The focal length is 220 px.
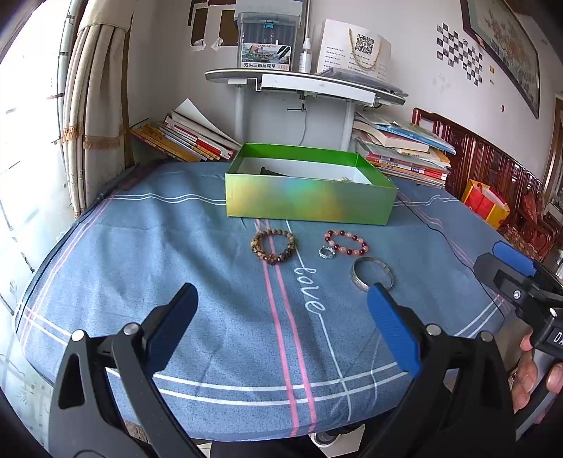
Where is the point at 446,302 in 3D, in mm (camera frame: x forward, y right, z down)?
(209, 217, 104)

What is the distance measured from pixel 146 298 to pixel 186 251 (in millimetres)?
86

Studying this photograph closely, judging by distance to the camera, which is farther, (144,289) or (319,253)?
(319,253)

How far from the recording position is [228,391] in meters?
0.130

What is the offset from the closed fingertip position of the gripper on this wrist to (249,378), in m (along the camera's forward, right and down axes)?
(0.012, -0.026, 0.091)

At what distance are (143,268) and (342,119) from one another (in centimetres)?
71.4

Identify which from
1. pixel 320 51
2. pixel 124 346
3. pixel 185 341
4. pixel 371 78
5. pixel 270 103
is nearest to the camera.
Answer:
pixel 124 346

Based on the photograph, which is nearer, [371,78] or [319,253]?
[319,253]

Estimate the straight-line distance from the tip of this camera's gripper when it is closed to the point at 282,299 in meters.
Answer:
0.097

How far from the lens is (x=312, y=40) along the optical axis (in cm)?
46.4

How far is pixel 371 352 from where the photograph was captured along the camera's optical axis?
165mm

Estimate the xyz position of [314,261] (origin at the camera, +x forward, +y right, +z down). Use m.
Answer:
(0.270, 0.043, 0.048)

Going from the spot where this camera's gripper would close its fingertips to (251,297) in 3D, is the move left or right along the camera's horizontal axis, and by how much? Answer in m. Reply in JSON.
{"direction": "left", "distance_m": 0.031}

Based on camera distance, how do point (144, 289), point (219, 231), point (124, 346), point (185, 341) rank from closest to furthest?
point (124, 346)
point (185, 341)
point (144, 289)
point (219, 231)

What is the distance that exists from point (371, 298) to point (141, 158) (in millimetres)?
666

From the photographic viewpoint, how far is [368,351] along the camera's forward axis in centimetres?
16.6

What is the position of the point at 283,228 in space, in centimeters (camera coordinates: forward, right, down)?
(32.6, 0.3, 0.7)

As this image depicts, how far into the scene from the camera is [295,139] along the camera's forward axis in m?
0.701

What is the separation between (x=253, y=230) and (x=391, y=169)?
46.6 cm

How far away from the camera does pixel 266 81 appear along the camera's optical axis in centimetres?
35.0

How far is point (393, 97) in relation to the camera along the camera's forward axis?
0.395m

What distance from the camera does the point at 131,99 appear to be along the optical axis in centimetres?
40.4

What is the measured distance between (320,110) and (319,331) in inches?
26.50

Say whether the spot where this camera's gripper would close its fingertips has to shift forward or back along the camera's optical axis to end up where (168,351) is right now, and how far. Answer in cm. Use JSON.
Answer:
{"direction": "back", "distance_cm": 6.3}

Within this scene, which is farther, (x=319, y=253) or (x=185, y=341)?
(x=319, y=253)

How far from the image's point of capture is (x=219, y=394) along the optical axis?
126 mm

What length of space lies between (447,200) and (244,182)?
1.853 ft
